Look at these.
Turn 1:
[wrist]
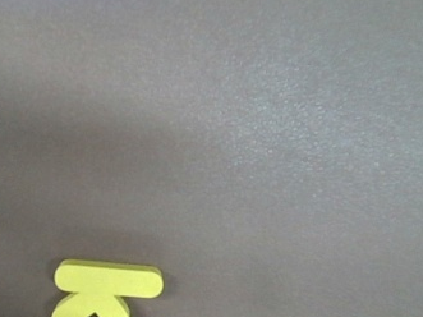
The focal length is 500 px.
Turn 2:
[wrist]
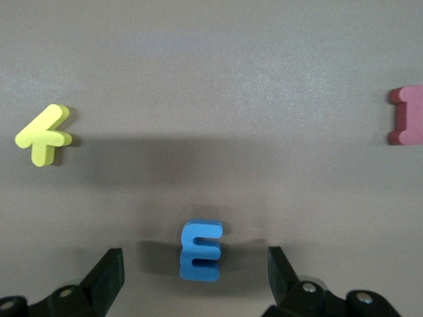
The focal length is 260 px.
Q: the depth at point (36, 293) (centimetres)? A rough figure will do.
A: 16
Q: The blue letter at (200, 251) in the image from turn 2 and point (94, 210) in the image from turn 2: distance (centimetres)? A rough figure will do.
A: 7
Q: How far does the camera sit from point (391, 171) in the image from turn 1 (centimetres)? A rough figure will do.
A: 17
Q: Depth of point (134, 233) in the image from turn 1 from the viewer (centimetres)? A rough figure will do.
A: 16
